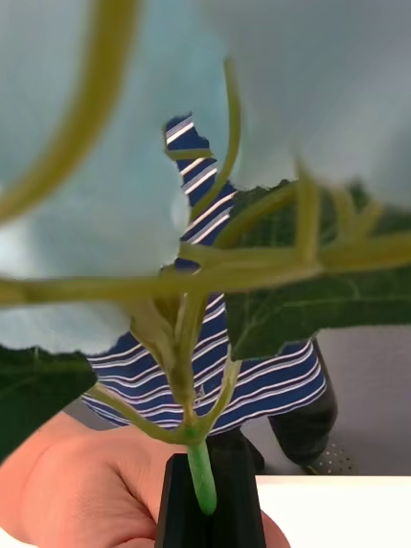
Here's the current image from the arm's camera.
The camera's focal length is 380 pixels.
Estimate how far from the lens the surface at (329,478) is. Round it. 44cm
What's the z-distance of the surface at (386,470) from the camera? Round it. 108cm
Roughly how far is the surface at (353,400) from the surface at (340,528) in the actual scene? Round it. 93cm
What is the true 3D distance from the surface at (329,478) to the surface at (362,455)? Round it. 82cm
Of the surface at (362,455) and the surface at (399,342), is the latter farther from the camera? yes
